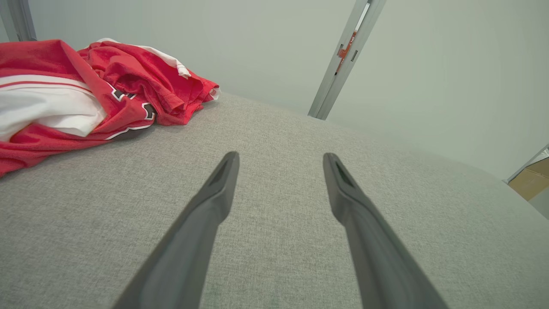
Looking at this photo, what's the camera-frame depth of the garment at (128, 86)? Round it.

Looks like 25 centimeters.

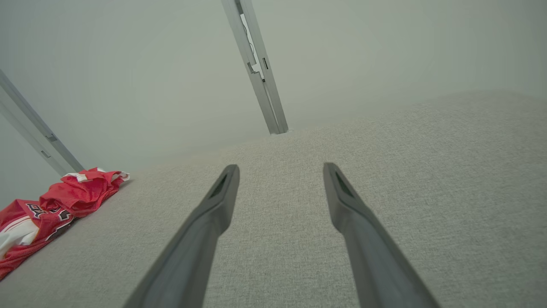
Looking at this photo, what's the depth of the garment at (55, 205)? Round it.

Looks like 42 centimeters.

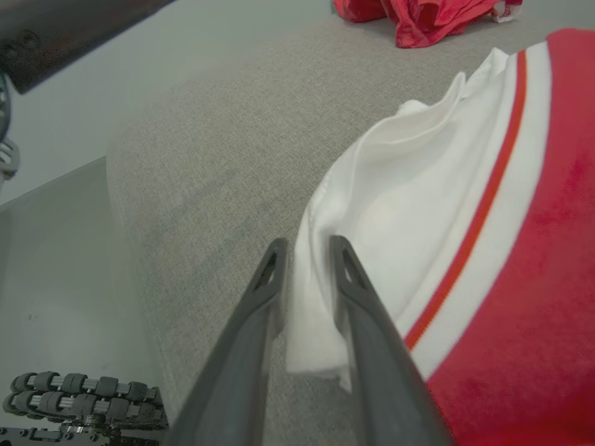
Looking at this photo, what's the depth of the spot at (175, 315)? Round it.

Looks like 18 centimeters.

